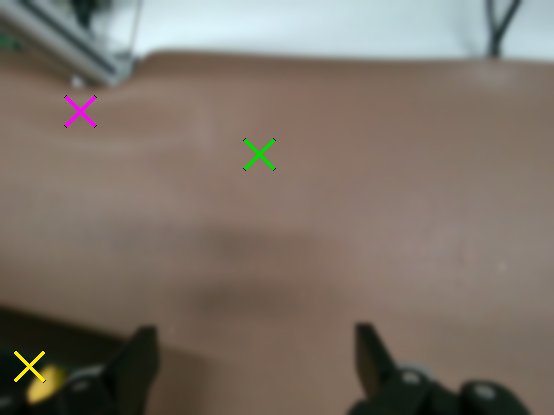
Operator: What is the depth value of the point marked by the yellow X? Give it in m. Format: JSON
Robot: {"answer_m": 0.380}
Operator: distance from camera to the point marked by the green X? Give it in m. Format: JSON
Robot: {"answer_m": 0.376}
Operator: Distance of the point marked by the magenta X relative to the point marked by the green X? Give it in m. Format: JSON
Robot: {"answer_m": 0.244}
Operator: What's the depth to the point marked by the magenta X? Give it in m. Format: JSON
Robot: {"answer_m": 0.423}
